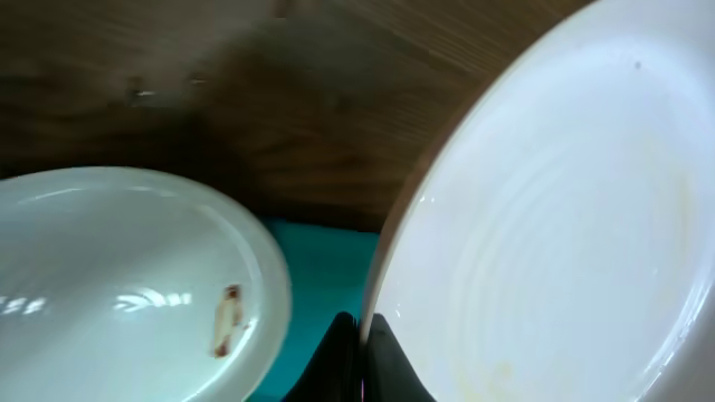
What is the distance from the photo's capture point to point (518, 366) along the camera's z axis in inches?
4.35

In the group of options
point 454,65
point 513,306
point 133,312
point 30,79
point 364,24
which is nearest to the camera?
point 513,306

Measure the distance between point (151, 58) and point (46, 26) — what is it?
0.140 feet

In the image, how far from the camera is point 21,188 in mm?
167

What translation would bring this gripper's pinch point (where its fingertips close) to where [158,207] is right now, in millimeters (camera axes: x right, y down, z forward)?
(-109, -31, 101)

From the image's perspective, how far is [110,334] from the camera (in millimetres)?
205

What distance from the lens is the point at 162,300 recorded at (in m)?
0.214

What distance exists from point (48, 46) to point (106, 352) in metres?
0.164

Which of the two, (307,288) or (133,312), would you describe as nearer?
(133,312)

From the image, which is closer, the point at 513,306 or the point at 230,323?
the point at 513,306

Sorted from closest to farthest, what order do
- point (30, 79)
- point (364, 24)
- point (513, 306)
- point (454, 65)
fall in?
point (513, 306), point (30, 79), point (364, 24), point (454, 65)

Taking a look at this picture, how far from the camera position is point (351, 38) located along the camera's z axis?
0.242 meters

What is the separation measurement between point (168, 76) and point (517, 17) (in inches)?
11.11

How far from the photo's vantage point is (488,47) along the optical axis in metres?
0.303

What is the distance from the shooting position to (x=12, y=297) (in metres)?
0.180

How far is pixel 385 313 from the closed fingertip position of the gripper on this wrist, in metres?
0.011

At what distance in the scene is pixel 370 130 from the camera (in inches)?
10.45

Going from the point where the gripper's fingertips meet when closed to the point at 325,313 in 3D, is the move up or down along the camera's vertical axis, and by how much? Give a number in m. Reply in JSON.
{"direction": "down", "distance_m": 0.052}

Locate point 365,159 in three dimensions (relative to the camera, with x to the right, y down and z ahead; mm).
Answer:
(5, -32, 269)

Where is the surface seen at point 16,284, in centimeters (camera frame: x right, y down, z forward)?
(-17.2, 4.1, 17.9)

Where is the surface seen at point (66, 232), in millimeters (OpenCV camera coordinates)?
(-150, 16, 183)

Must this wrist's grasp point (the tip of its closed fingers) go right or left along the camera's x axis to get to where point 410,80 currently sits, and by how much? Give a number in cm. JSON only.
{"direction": "right", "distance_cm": 3.9}

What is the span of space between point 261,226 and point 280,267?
30mm

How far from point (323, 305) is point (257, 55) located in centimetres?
18.1

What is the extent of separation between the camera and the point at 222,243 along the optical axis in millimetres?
218

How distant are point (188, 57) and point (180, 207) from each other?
83mm
